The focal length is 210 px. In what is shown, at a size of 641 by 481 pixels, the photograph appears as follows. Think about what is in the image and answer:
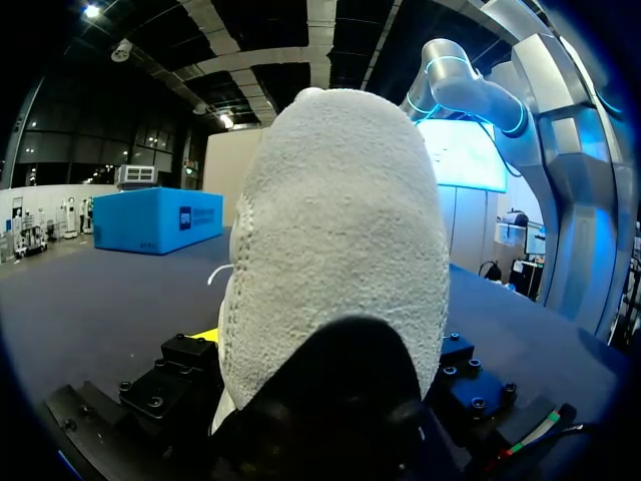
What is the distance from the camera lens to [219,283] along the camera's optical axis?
25.5 cm

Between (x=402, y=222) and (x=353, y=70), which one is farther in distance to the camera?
(x=353, y=70)

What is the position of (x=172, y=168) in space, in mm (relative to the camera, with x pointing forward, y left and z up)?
(4862, 4310, 2254)

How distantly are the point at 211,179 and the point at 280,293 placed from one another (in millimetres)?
2851

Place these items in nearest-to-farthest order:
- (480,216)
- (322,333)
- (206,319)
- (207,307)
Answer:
(322,333) < (206,319) < (207,307) < (480,216)

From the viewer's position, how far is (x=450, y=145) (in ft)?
4.968

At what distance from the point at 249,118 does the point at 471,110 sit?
663.0cm

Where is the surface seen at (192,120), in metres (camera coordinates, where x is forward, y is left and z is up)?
(4.900, 3.939, 3.888)

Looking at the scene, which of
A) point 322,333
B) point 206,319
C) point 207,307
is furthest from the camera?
point 207,307

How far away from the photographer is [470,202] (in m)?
2.079

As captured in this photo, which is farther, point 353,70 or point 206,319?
point 353,70

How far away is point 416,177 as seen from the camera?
0.199 feet

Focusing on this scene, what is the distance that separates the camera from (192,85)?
3.429 meters

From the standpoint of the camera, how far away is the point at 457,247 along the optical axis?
2.196 m

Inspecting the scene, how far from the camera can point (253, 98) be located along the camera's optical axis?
4.297 m

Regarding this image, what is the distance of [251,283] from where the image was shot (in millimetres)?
56

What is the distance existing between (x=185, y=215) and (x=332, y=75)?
505.6 cm

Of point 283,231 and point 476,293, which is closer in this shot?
point 283,231

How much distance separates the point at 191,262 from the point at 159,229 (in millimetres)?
118

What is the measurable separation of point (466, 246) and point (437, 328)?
109.18 inches

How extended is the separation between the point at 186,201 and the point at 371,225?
526 millimetres

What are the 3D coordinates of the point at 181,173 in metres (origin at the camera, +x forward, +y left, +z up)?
(5.001, 4.012, 2.090)

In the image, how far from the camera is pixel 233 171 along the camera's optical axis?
2.379 m
